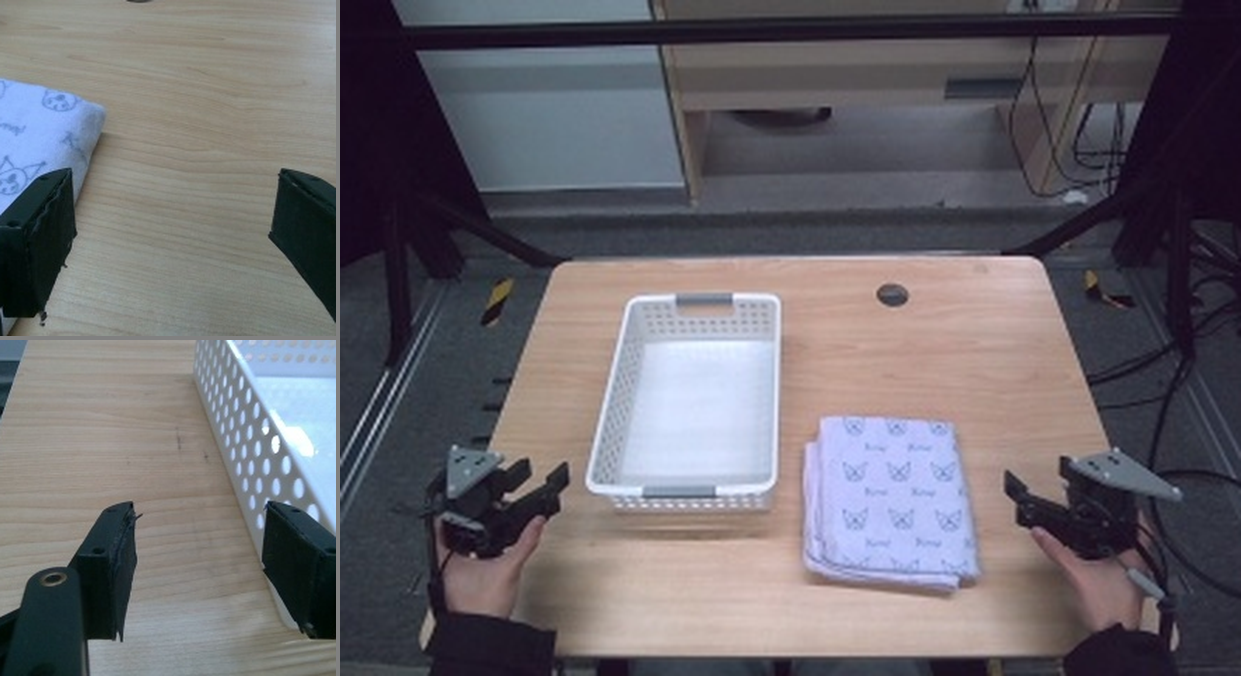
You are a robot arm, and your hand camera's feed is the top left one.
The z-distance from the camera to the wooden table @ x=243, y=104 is 23.6 centimetres.
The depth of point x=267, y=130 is 21.8 centimetres.
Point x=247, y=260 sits 15.7 centimetres from the camera.
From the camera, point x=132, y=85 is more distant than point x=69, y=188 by 16.2 centimetres.
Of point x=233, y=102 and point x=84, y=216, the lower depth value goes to point x=84, y=216.
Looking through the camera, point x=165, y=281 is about 14.9 centimetres away.
